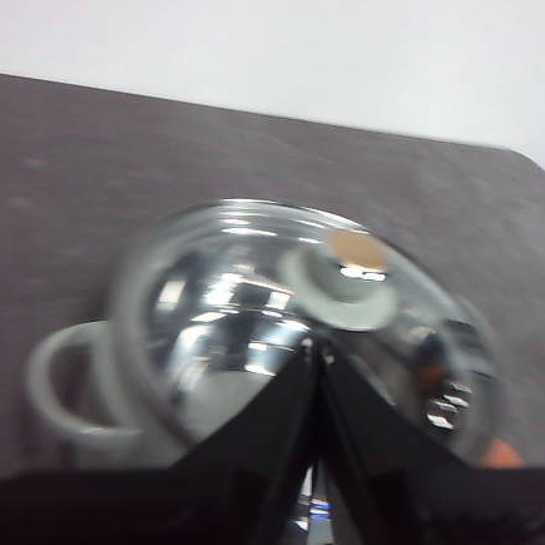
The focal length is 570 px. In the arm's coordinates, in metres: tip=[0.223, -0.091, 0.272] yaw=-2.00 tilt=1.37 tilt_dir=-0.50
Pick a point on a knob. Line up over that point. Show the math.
Knob: at (340, 288)
Going straight down, the gripper lands: below the image
Gap right in the image ≈ 0.043 m
Gap up in the image ≈ 0.149 m
Image right, in the arm's axes = (cos(yaw), sin(yaw)) = (cos(-2.00), sin(-2.00)) = (-0.416, -0.909)
Image up, in the arm's axes = (-sin(yaw), cos(yaw)) = (0.909, -0.416)
Move = gap right · image right + gap up · image up = 0.043 · (-0.416, -0.909) + 0.149 · (0.909, -0.416) = (0.118, -0.101) m
New position = tip + move = (0.223, -0.091) + (0.118, -0.101) = (0.341, -0.192) m
Length of the move = √(0.118² + (-0.101)²) = 0.155 m
Lined up before moving (within 0.02 m)? 0.155 ≥ 0.02, so no
